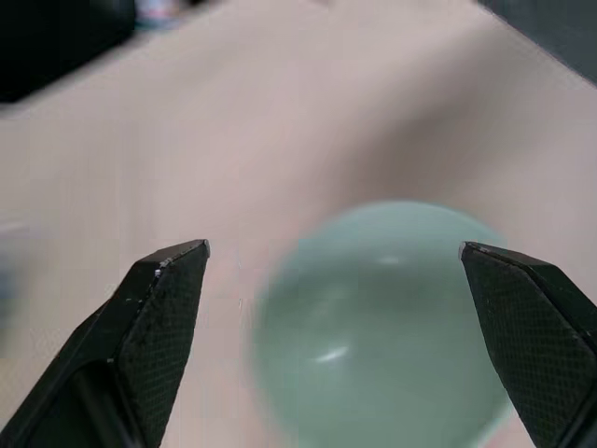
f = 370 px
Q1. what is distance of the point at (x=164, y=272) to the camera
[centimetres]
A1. Approximately 7.3 centimetres

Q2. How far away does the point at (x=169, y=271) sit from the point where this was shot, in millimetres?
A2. Approximately 75 millimetres

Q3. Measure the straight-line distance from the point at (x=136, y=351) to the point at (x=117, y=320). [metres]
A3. Approximately 0.006 metres

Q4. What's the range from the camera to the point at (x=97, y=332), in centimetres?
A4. Approximately 6.0 centimetres

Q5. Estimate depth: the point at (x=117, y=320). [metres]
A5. Approximately 0.062 metres

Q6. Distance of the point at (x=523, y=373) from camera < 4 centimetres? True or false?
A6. False

